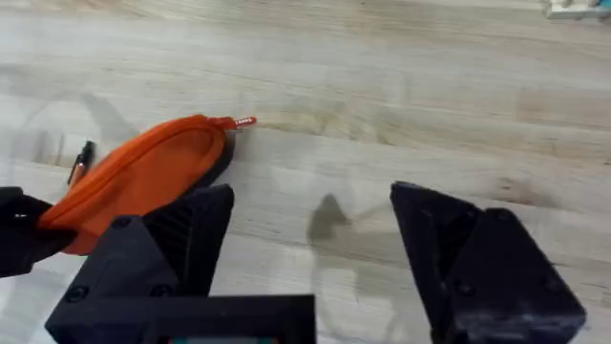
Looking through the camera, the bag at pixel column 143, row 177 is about 375 millimetres away.
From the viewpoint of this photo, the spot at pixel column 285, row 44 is 453 millimetres away.
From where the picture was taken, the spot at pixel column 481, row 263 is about 115 millimetres away.
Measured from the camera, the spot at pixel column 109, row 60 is 494 millimetres away.
